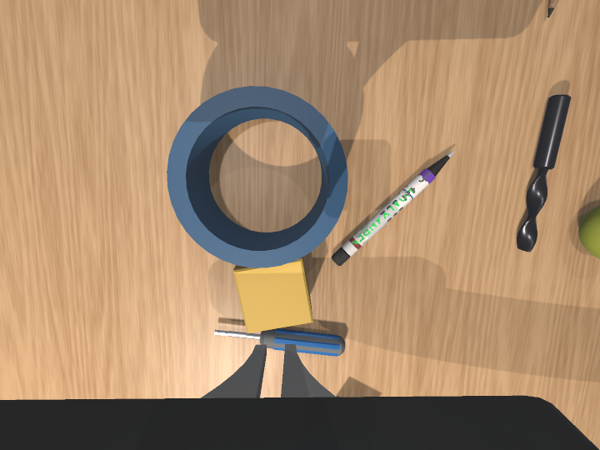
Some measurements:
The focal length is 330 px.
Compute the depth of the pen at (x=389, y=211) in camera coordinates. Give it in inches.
8.6 inches
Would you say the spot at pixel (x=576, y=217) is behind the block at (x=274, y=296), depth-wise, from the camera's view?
Yes
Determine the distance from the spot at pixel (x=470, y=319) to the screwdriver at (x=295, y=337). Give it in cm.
13.1 centimetres
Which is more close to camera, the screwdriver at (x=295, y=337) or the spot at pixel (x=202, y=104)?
The spot at pixel (x=202, y=104)
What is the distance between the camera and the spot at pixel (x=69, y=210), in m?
0.222 metres
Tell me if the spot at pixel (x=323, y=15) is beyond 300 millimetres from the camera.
No
